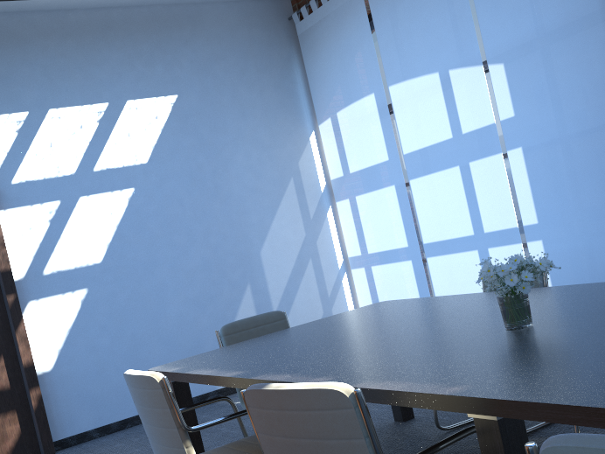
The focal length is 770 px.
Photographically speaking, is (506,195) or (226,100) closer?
(506,195)

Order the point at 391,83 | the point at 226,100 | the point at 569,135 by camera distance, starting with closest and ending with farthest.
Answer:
the point at 569,135 → the point at 391,83 → the point at 226,100

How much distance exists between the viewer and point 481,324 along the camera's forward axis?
341cm

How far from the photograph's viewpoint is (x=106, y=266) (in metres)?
7.27

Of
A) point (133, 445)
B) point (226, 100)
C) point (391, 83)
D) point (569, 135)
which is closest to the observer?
point (569, 135)

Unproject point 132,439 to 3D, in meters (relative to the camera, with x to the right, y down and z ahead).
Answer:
(-1.48, 1.85, 6.59)

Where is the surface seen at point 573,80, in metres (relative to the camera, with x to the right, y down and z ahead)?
(1.96, -1.05, 5.77)

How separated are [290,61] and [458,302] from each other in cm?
489

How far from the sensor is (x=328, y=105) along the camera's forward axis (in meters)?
8.37

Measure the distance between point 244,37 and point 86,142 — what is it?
2.15 m

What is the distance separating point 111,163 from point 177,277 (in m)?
1.28

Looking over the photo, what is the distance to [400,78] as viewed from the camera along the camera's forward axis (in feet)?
24.1

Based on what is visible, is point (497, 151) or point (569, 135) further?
point (497, 151)

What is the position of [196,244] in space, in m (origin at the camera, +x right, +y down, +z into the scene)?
(-1.07, 0.18, 7.77)

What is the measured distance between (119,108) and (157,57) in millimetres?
692

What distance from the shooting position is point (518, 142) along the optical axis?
6.30 m

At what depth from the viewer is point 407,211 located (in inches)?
298

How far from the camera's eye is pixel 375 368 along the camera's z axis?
2918 mm

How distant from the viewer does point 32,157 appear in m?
7.06

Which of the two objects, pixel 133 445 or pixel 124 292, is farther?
pixel 124 292

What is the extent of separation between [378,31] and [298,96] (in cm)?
143

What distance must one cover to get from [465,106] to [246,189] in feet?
8.24

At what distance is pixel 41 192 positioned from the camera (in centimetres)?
706
